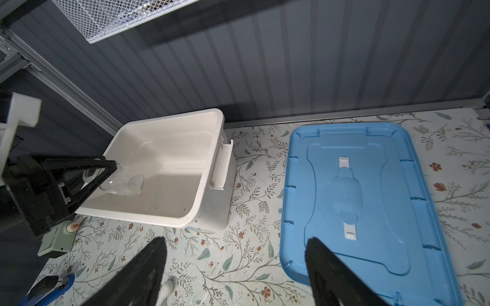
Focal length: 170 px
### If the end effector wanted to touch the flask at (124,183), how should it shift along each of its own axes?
190mm to the left, 97mm down, 182mm forward

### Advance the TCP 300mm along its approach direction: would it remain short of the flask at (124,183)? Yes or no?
no

